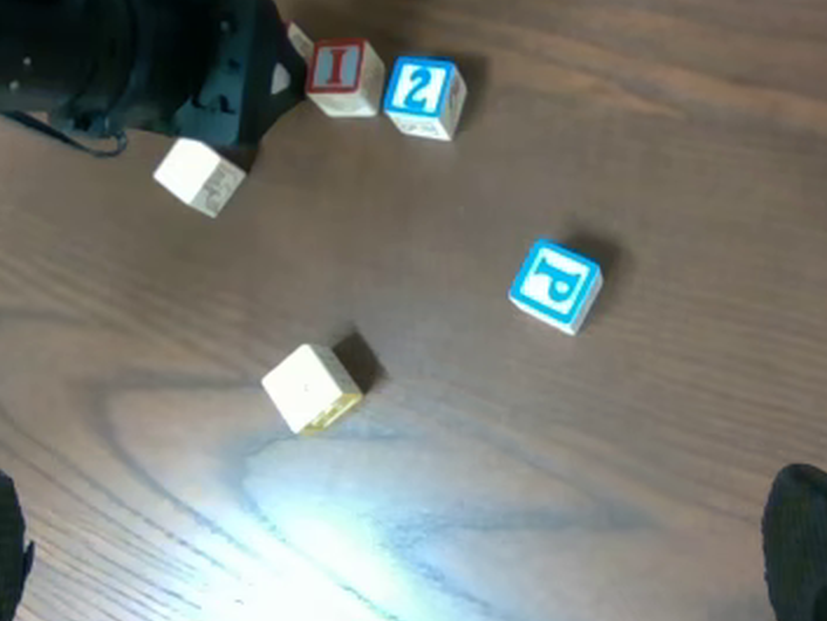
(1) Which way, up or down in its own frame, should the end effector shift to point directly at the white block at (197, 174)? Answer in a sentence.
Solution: Move the gripper down.
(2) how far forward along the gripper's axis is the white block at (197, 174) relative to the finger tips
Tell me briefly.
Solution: 30.6 cm from the fingertips.
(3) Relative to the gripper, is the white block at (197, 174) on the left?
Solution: yes
